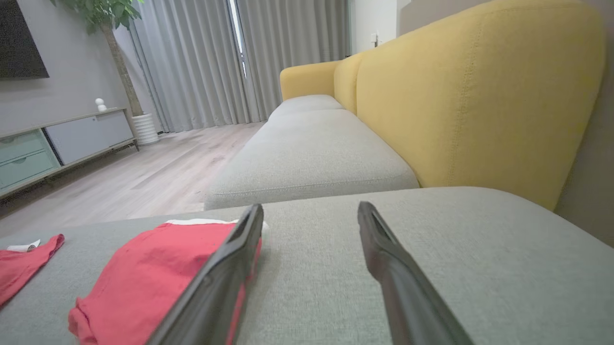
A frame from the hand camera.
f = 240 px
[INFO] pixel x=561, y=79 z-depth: 41.7 centimetres
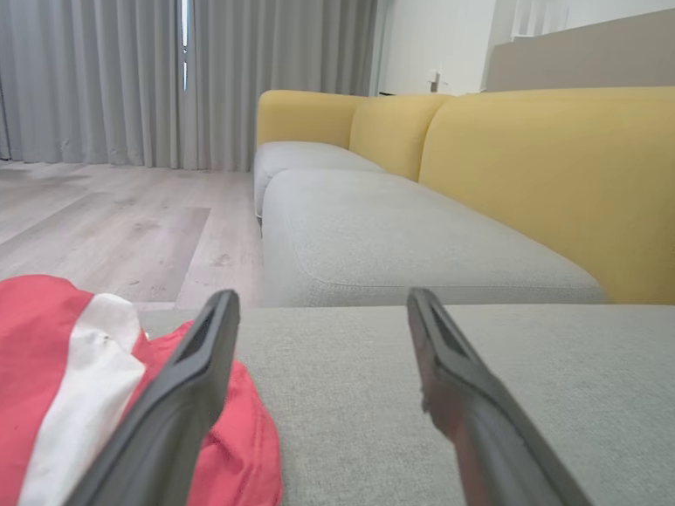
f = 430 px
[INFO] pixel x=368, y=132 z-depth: 236.1 centimetres
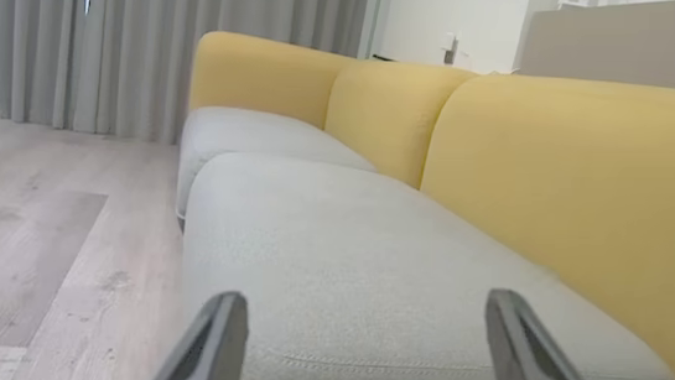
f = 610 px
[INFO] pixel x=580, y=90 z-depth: 115.0 centimetres
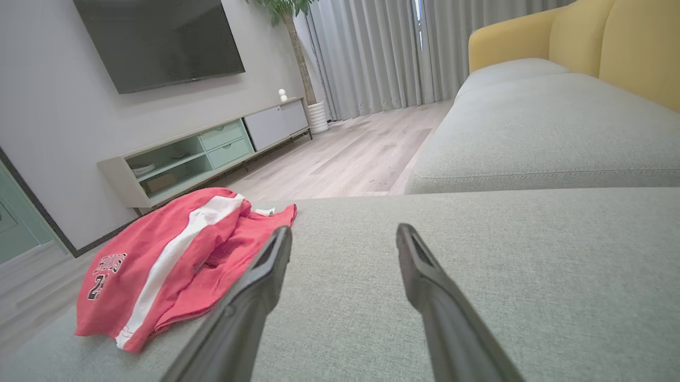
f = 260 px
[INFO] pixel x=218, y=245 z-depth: 35.5 centimetres
